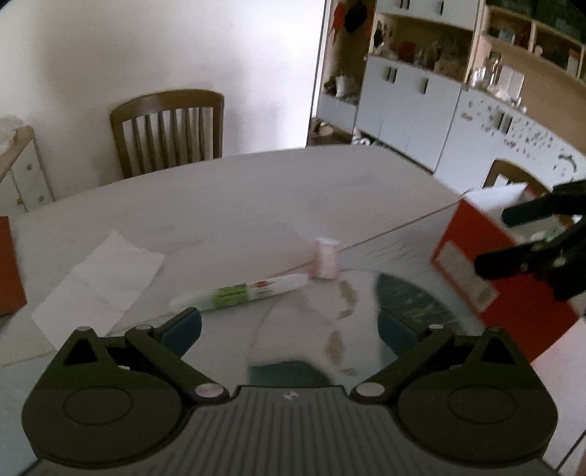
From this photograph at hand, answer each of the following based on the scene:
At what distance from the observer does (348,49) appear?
7.826 ft

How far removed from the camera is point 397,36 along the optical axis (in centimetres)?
194.8

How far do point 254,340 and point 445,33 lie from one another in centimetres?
270.5

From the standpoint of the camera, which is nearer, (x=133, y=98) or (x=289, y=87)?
(x=133, y=98)

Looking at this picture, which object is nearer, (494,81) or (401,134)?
(494,81)

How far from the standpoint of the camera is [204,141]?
1.027 metres

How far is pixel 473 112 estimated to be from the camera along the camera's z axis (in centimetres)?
147.9

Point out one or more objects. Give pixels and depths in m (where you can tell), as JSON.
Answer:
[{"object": "white paper sheet", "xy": [99, 282], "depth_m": 0.257}, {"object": "green label", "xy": [242, 291], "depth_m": 0.260}, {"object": "small pink bottle", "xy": [325, 257], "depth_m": 0.295}, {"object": "red-and-white box", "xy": [503, 283]}]

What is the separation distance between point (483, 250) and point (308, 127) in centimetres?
126.7

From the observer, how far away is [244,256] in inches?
12.48

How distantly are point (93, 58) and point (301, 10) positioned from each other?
2.881 feet

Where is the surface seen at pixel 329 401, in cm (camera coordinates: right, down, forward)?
(0.9, 3.6, 5.5)

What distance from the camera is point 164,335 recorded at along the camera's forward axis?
10.0 centimetres

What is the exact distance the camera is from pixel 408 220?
0.411 metres

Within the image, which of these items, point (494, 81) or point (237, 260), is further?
point (494, 81)

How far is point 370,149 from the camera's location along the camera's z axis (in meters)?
0.618

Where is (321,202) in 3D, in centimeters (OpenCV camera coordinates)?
(4.8, -6.4, 41.9)

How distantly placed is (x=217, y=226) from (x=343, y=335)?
20.9 cm
